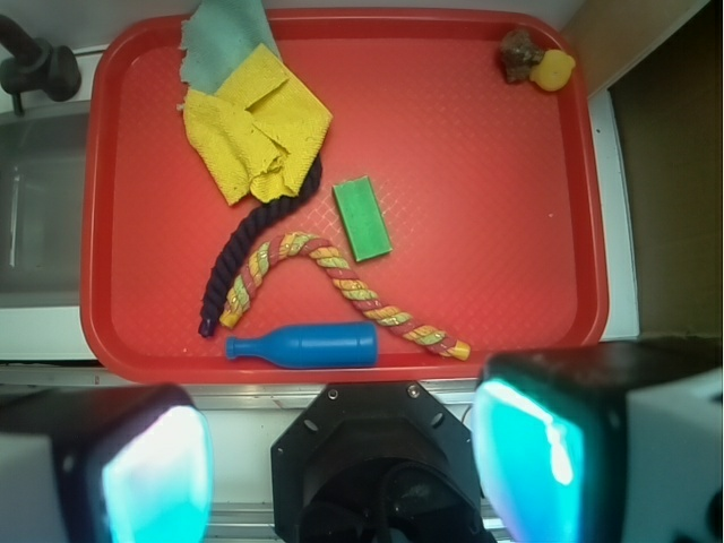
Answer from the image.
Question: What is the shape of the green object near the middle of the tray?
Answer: It is a rectangular block.

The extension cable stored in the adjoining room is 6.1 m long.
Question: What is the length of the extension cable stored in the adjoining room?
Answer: 6.1 m

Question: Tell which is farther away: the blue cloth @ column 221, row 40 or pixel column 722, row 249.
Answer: blue cloth @ column 221, row 40

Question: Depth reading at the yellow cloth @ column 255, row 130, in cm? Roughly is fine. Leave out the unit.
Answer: 28

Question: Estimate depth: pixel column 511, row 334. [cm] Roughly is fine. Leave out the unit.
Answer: 30

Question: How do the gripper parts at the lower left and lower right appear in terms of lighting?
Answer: They are lit by a bright, overexposed glow.

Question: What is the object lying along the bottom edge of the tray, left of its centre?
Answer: A blue bottle

